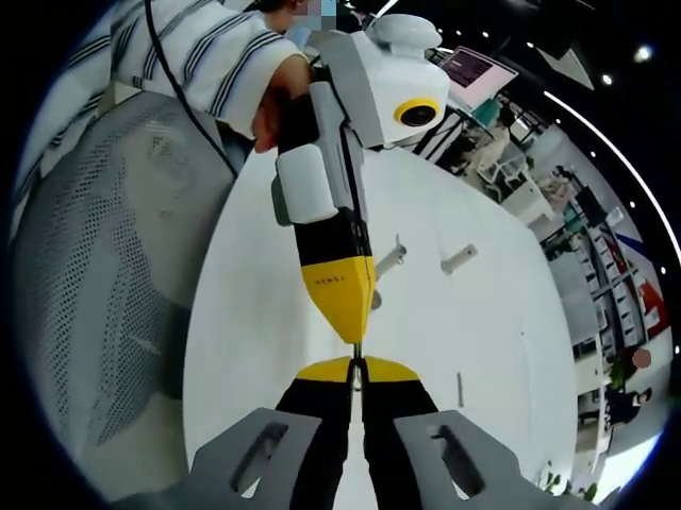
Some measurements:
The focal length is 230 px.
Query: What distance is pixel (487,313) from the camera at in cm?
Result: 35.2
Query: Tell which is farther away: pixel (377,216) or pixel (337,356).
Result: pixel (377,216)
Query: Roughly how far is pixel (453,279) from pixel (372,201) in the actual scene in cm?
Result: 18.8
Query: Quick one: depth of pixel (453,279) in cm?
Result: 35.1
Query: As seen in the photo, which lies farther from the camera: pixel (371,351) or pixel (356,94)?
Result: pixel (371,351)
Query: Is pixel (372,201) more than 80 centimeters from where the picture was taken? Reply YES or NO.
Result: NO
